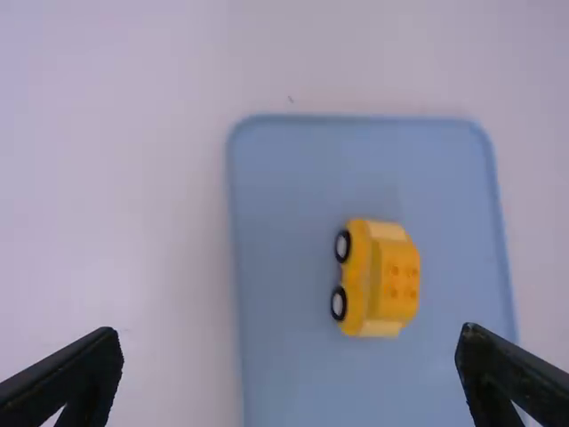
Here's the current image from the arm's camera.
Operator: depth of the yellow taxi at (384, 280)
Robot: 0.253 m.
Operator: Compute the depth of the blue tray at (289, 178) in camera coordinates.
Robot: 0.305 m.
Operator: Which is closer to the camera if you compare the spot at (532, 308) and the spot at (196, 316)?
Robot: The spot at (196, 316).
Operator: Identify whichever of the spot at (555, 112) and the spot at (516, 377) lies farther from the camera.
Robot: The spot at (555, 112).
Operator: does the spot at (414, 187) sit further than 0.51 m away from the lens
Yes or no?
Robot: No.
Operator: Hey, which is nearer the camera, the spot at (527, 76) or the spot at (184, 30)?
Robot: The spot at (184, 30).
